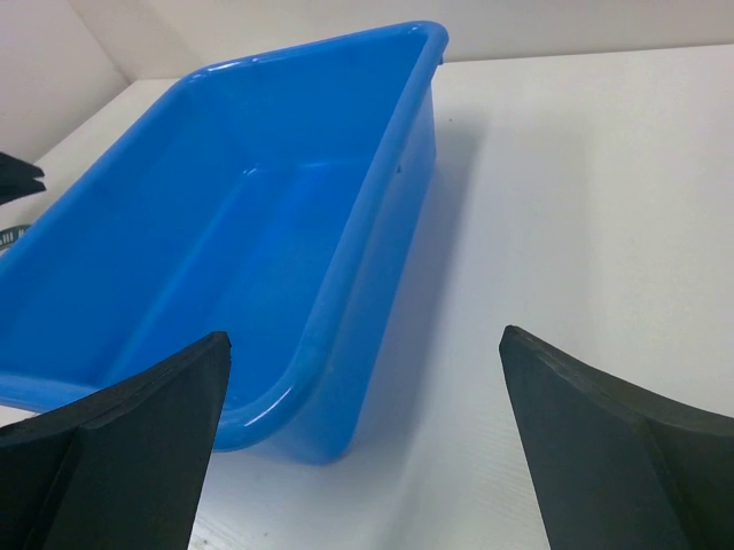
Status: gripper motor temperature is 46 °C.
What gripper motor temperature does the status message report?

The reported gripper motor temperature is 46 °C.

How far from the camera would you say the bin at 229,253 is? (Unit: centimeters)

44.8 centimeters

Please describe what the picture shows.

The picture shows an empty blue plastic bin on a white surface, with two dark gripper fingers in the foreground.

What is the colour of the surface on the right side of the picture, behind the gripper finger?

White or off-white

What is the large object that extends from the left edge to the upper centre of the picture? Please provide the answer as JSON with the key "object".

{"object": "plastic bin"}

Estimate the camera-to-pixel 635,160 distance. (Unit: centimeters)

37.0 centimeters

